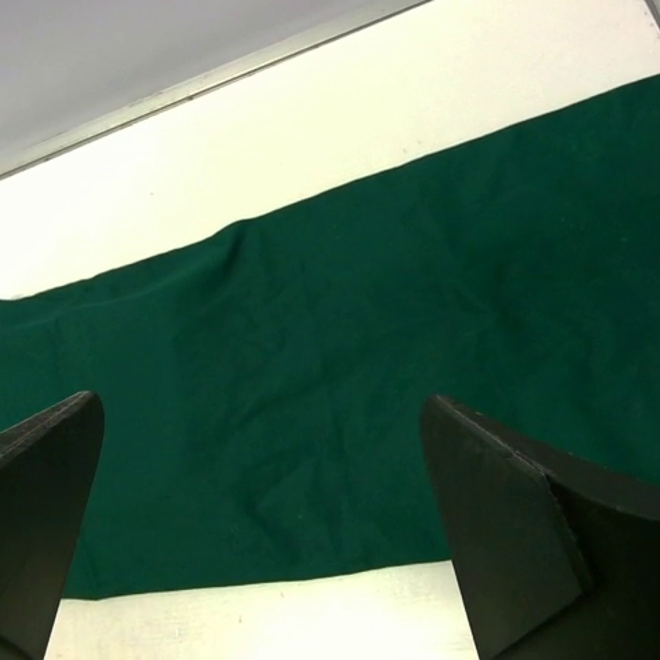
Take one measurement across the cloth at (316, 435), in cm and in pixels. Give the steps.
Real size ≈ 29.1 cm
Edges: (244, 222), (362, 569)
Size in the image = √((362 - 244)² + (569 - 222)²) = 367 px
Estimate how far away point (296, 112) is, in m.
0.497
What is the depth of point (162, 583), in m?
0.416
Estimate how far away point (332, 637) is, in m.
0.370
